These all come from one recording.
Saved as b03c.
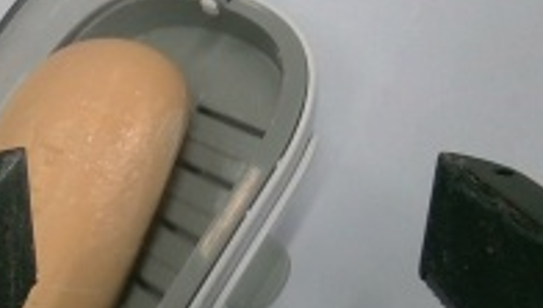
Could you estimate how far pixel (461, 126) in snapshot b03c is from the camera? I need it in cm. 22.1 cm
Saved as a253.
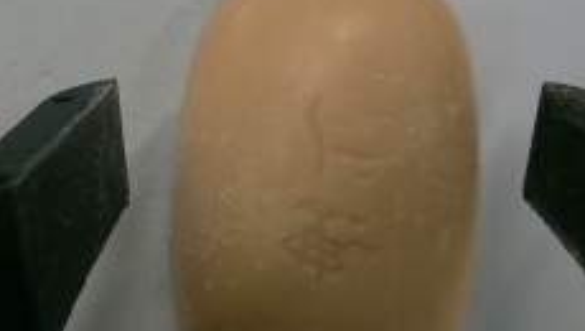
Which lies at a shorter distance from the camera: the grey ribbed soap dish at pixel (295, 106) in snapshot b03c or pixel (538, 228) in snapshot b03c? pixel (538, 228) in snapshot b03c
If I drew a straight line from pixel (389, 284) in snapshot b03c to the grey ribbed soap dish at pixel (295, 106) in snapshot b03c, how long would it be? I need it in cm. 7.0 cm
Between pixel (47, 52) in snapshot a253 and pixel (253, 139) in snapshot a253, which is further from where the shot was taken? pixel (47, 52) in snapshot a253
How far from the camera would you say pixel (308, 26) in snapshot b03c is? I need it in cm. 22.7 cm
